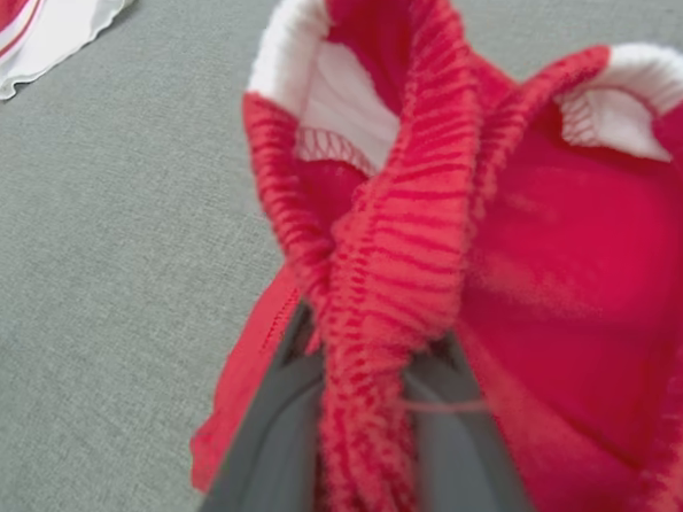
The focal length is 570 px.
Question: From the camera, how far is point x=18, y=109? A rough figure will do.
Answer: ~403 mm

Question: From the camera, how far is point x=596, y=179? A rough figure will do.
Answer: ~116 mm

Question: From the camera, how far is point x=665, y=269? A rough figure will do.
Answer: ~115 mm

Question: From the camera, how far is point x=657, y=335? A rough figure will do.
Answer: ~114 mm

